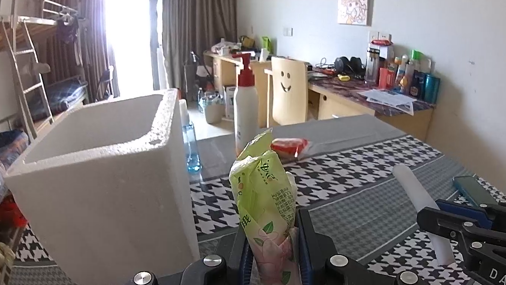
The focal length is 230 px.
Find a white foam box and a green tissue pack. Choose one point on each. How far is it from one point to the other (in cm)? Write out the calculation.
White foam box: pixel (103, 188), depth ~ 13.3 cm
Green tissue pack: pixel (267, 195), depth ~ 10.4 cm
Offset across the image ~ 12.0 cm
Depth offset = 13.3 - 10.4 = 2.9 cm
Distance = sqrt(offset across the image**2 + depth offset**2) = sqrt(12.0**2 + 2.9**2) = 12.3 cm
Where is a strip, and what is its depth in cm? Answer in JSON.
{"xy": [420, 192], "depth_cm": 17.8}
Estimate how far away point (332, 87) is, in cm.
104.8
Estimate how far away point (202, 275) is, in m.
0.070
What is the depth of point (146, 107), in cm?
26.0
